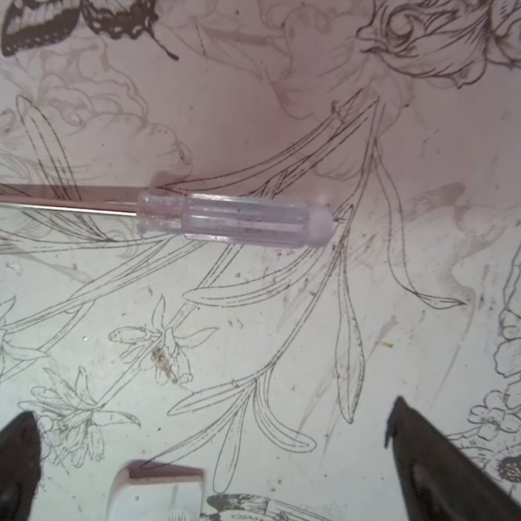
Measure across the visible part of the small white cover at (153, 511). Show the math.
True span ≈ 4.3 cm
Edge pixels: (107, 510), (200, 514)
Span in the image = √((200 − 107)² + (514 − 510)²) = 93 px
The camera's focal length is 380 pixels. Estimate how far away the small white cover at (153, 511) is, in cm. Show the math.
Depth = focal length × true span ÷ span in the image = 380 × 4.3 ÷ 93 = 17.6 cm
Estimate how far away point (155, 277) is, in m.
0.161
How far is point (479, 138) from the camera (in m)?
0.154
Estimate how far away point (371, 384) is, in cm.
17.3
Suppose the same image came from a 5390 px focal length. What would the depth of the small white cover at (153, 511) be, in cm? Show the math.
Depth = focal length × true span ÷ span in the image = 5390 × 4.3 ÷ 93 = 249.2 cm
